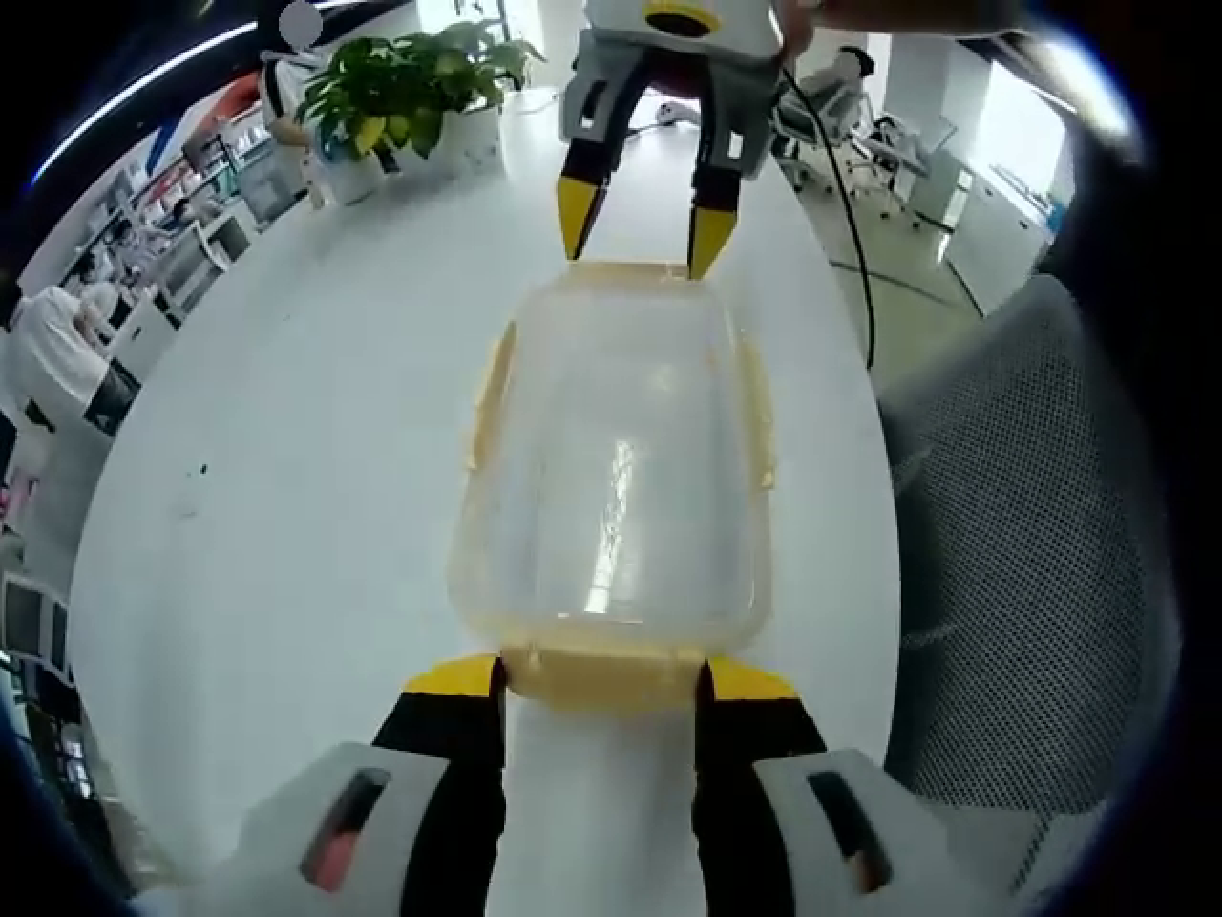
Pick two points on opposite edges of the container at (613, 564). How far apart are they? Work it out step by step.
Real size ≈ 17.1 cm
Opposite edges: (468, 482), (767, 487)
Apparent size = √((767 - 468)² + (487 - 482)²) = 299 px
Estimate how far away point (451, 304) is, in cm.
32.4
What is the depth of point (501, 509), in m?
0.201
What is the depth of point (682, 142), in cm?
53.5
